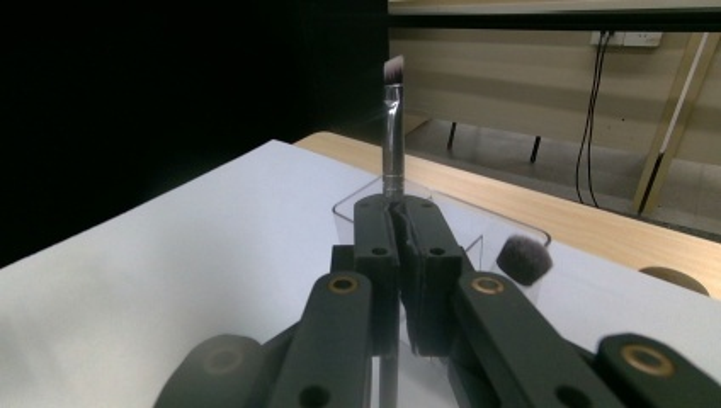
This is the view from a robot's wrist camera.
* **further back: the surface at (x=703, y=191) or the surface at (x=635, y=62):** The surface at (x=703, y=191)
* **further back: the surface at (x=424, y=277) or the surface at (x=291, y=322):** The surface at (x=291, y=322)
* **further back: the surface at (x=692, y=41) or the surface at (x=184, y=325):** The surface at (x=692, y=41)
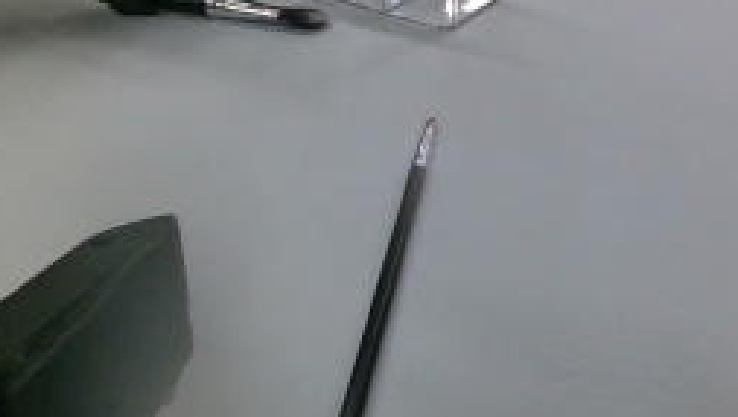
* **further back: the thin black liner brush @ (x=389, y=284) or the surface at (x=342, y=208):** The surface at (x=342, y=208)
* **further back: the surface at (x=657, y=307) or the surface at (x=692, y=13):** The surface at (x=692, y=13)
* **further back: the surface at (x=281, y=293) or the surface at (x=611, y=167):** The surface at (x=611, y=167)
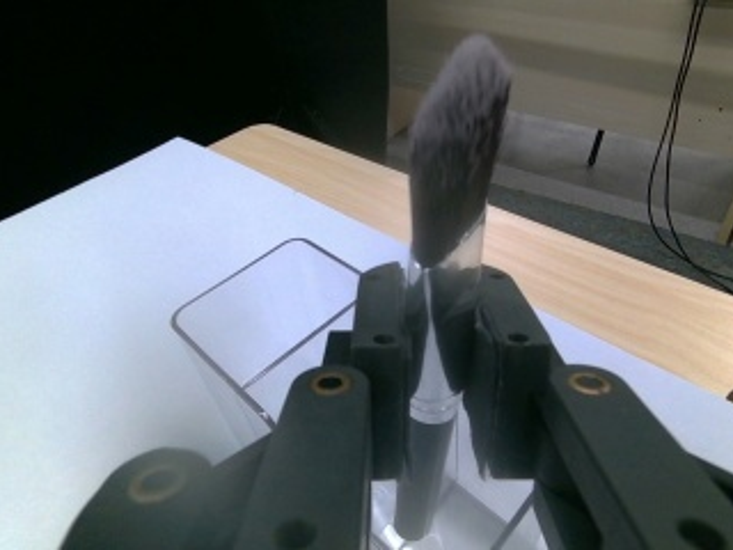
* **further back: the makeup brush @ (x=431, y=344) or the surface at (x=679, y=58):** The surface at (x=679, y=58)
* **further back: the surface at (x=225, y=223) or the surface at (x=587, y=340):** The surface at (x=225, y=223)
* **further back: the surface at (x=310, y=246) or the surface at (x=505, y=225):** The surface at (x=505, y=225)
